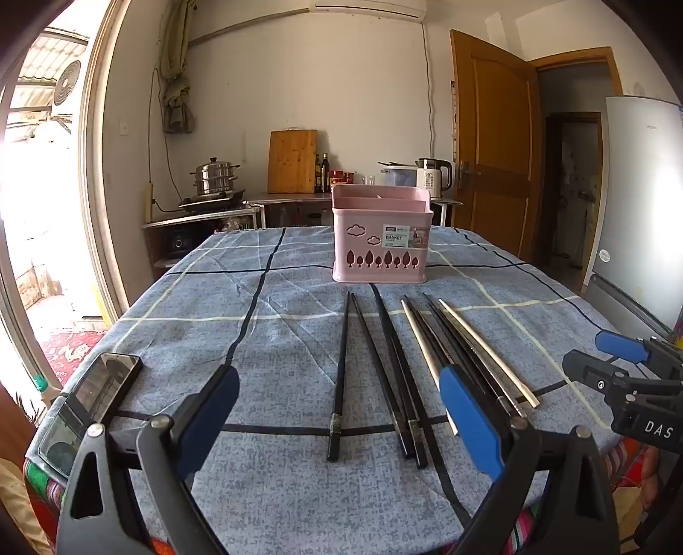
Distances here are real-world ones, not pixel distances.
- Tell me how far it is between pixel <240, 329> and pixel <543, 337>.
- ~14.1 inches
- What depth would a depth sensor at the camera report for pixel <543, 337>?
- ~9.6 inches
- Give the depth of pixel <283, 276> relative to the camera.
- ~15.7 inches
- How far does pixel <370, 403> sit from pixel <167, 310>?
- ~11.5 inches
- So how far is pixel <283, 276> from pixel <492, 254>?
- ~18.0 inches
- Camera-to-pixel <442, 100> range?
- ~55.5 inches
